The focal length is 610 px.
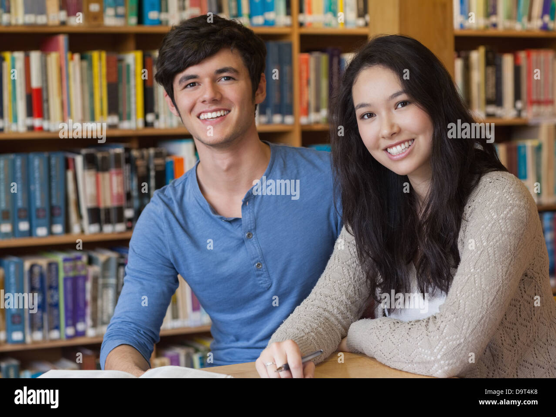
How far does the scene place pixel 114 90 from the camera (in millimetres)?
2410

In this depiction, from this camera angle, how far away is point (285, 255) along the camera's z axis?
151 centimetres

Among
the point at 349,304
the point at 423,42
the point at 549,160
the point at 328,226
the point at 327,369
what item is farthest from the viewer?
the point at 549,160

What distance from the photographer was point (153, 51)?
8.20 ft

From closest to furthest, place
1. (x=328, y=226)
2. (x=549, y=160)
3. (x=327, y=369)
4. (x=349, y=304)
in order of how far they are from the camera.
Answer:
(x=327, y=369) → (x=349, y=304) → (x=328, y=226) → (x=549, y=160)

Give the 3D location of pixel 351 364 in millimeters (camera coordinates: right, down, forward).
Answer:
(137, 291, 1144)

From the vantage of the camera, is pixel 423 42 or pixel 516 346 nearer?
pixel 516 346

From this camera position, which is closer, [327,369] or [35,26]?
[327,369]

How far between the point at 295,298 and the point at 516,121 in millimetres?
1959

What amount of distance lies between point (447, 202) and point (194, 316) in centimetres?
158

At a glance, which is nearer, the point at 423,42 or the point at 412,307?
the point at 412,307

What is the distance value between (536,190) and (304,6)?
4.74 feet

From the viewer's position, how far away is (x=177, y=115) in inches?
66.4

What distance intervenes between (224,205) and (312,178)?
239 millimetres

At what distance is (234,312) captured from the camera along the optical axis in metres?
1.55

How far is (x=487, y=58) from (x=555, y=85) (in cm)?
40

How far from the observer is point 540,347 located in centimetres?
124

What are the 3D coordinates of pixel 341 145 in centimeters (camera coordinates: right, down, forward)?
(15, -15, 145)

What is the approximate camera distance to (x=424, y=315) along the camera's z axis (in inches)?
49.6

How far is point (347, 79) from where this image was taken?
55.5 inches

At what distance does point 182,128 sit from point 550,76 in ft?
6.07

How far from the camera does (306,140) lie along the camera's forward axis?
297cm

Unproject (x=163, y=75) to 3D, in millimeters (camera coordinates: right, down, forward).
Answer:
(-298, -348, 1593)
